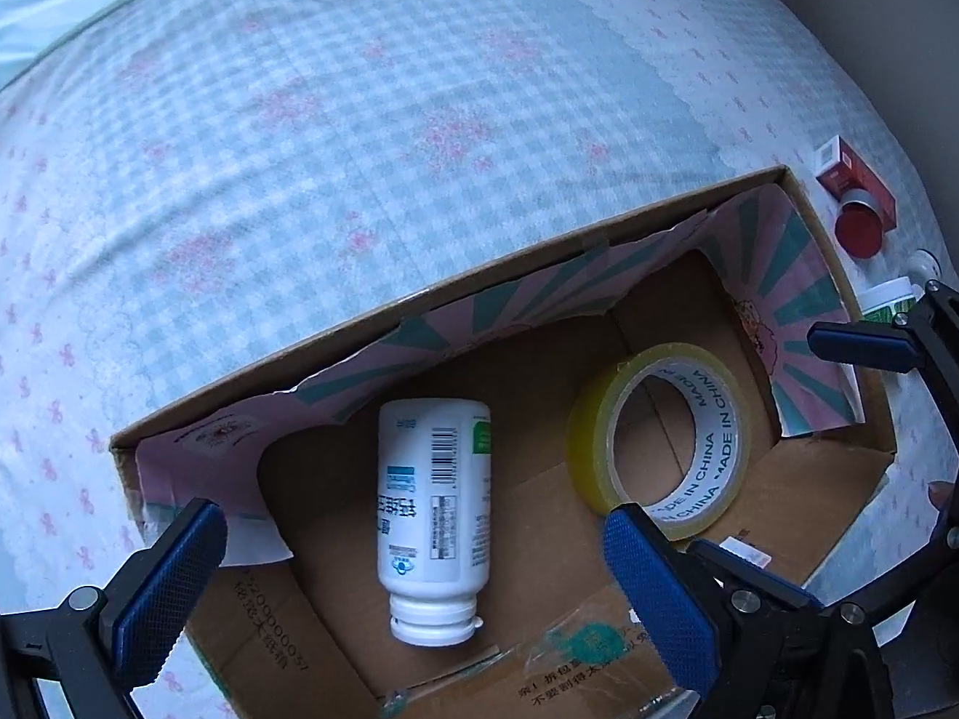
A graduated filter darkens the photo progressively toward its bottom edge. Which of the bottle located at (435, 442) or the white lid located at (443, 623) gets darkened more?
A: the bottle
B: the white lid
B
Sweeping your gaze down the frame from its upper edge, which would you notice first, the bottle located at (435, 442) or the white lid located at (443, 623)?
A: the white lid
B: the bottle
B
